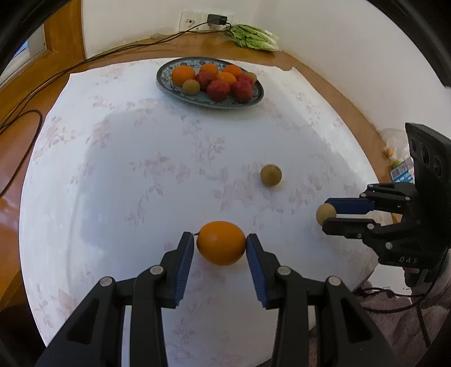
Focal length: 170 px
Reading the photo left to right like a line of English text, do you come to the white flowered cloth @ column 129, row 167 after or before the photo's centre? -> Before.
To shift a digital zoom from framing the pale round fruit @ column 326, row 211 to framing the orange @ column 221, row 241, which horizontal direction must the view pan in the image, right or left? -> Left.
To set a cup at the far right of the pair in the image, next to which object should it go, the orange @ column 221, row 241 or the pale round fruit @ column 326, row 211? -> The pale round fruit.
